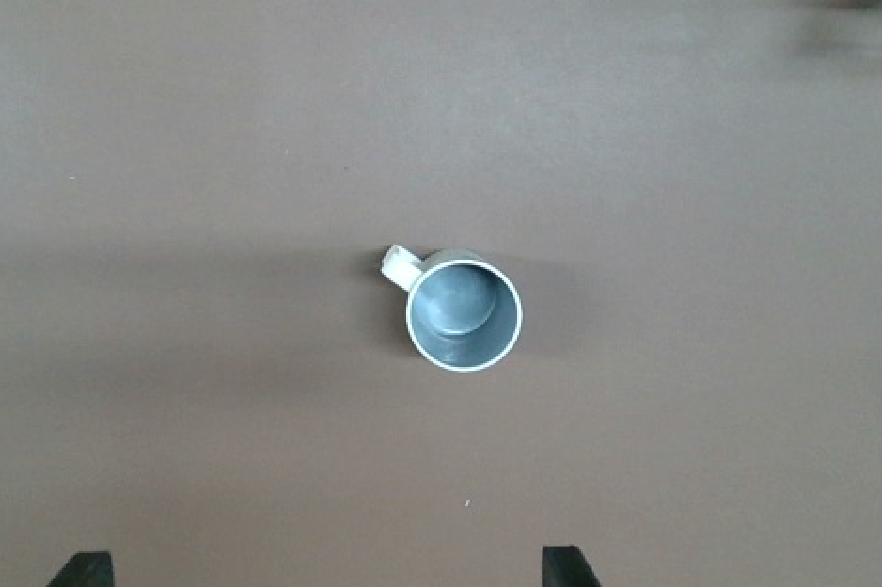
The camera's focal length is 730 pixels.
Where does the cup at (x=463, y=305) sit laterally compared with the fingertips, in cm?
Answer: 8.5 centimeters right
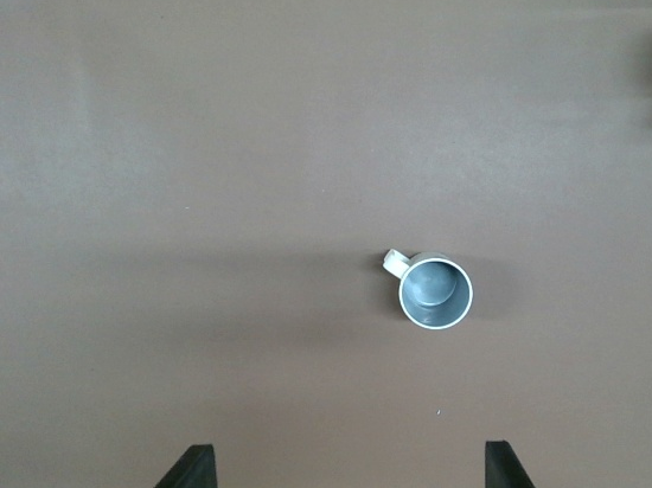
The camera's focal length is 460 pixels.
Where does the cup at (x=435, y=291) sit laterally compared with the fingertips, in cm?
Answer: 8.5 centimeters right
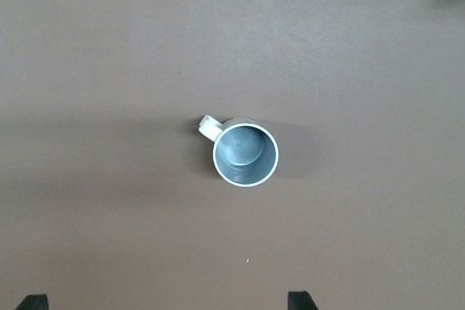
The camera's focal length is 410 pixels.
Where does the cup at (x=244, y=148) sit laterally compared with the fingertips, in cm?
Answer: 8.4 centimeters right
